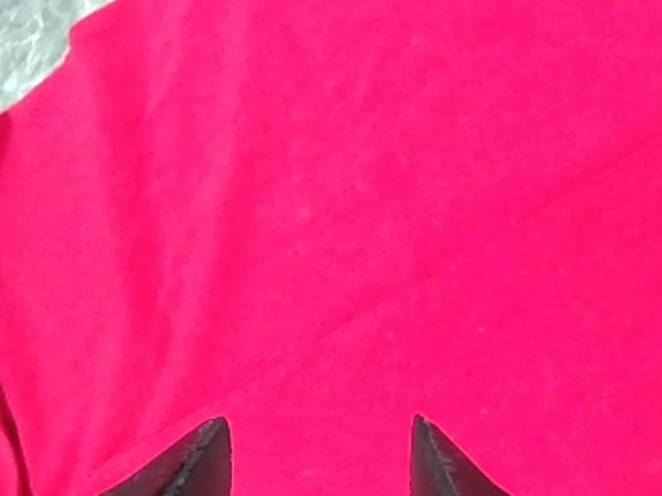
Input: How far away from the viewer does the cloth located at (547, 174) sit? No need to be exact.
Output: 25 centimeters
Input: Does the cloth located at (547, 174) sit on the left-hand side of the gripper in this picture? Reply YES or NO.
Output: NO
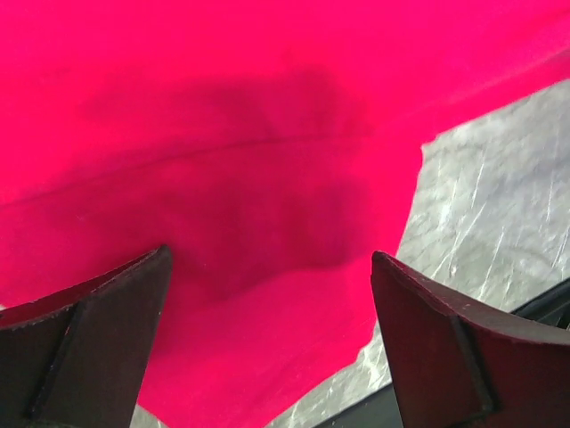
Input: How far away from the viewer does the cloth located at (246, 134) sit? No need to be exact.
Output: 15 centimeters
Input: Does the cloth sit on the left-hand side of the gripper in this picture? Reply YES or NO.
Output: YES
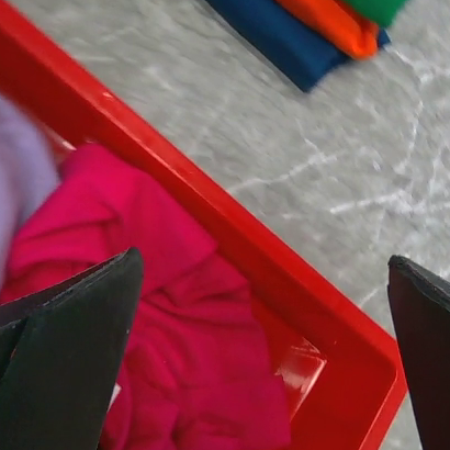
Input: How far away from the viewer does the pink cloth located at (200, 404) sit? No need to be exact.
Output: 28 centimeters
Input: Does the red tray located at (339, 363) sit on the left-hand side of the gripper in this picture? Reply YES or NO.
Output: NO
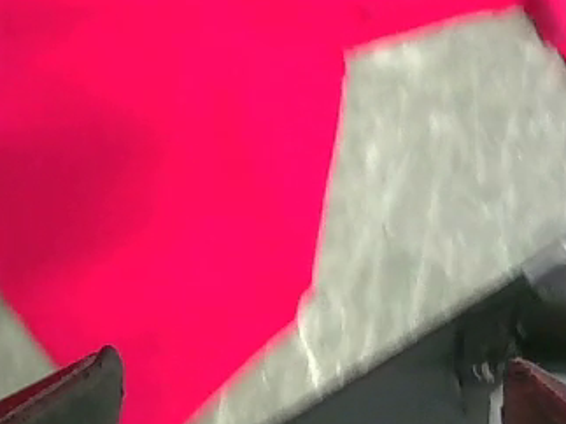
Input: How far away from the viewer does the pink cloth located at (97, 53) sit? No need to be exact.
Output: 24 centimeters
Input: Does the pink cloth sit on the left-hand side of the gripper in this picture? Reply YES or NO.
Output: YES
